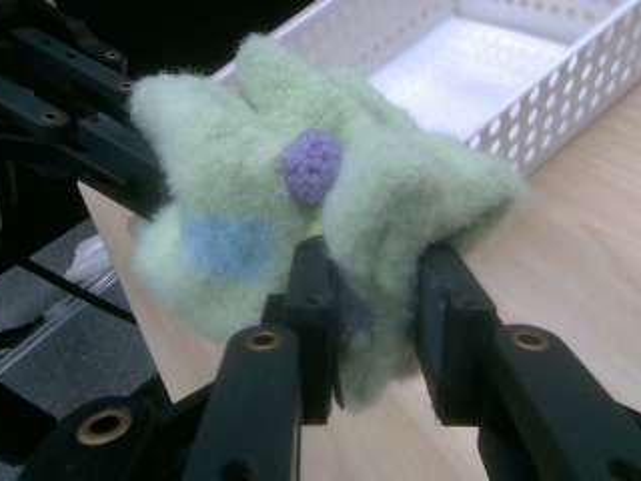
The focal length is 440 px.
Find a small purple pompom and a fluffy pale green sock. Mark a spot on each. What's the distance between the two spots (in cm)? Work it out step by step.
Small purple pompom: pixel (313, 151), depth ≈ 9.3 cm
Fluffy pale green sock: pixel (287, 155), depth ≈ 9.4 cm
Difference in the image plane ≈ 0.6 cm
Depth difference = 9.4 − 9.3 = 0.1 cm
Distance = √(difference in the image plane² + depth difference²) = √(0.6² + 0.1²) = 0.6 cm
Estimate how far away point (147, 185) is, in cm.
13.7
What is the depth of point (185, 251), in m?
0.128
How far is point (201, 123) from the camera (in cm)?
12.1
